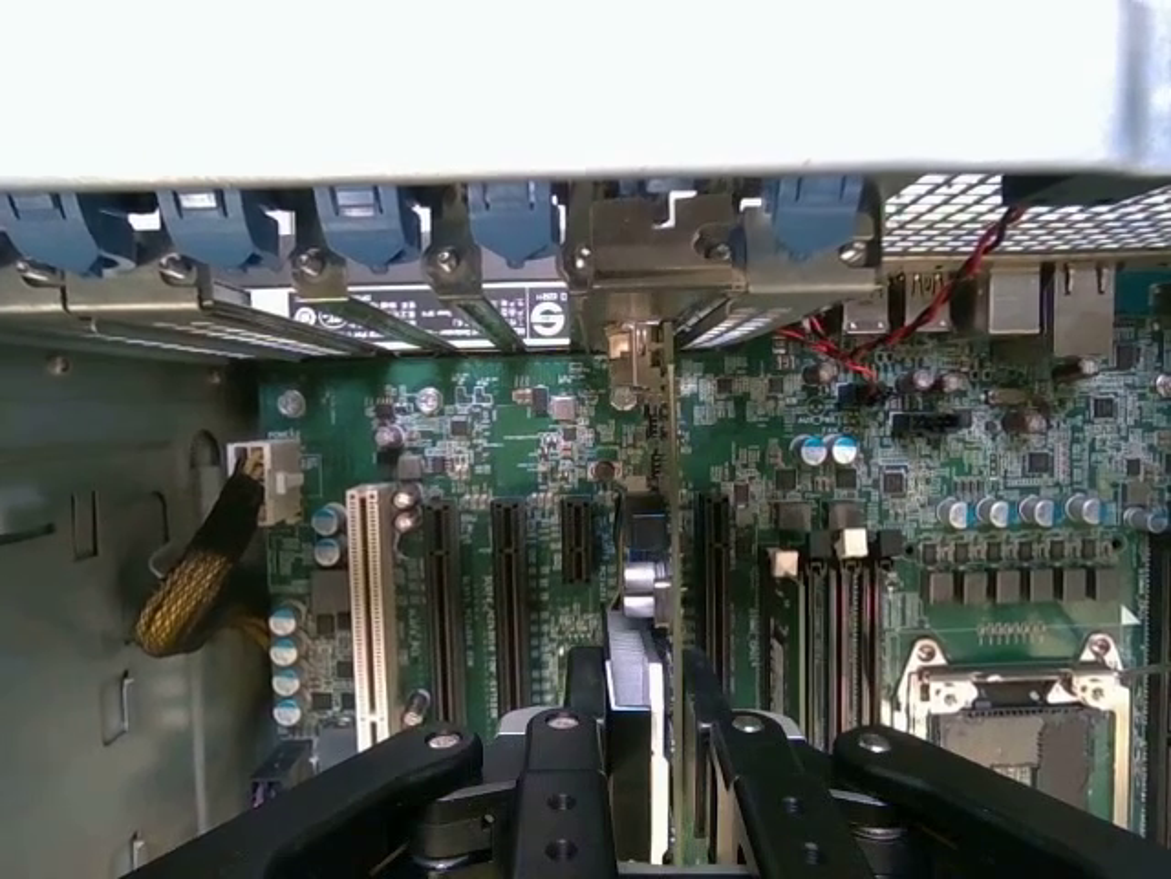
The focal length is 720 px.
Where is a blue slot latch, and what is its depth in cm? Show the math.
Pixel: (513, 220)
Opposite edges: (472, 226), (558, 222)
Apparent size = sqrt((558 - 472)^2 + (226 - 222)^2) = 86 px
True size ≈ 1.2 cm
Depth = focal length * true size / apparent size = 720 * 1.2 / 86 = 10.0 cm
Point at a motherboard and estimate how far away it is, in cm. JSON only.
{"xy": [952, 458], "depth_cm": 22.1}
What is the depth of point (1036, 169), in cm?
6.9
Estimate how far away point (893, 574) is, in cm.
22.3
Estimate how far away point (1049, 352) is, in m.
0.19
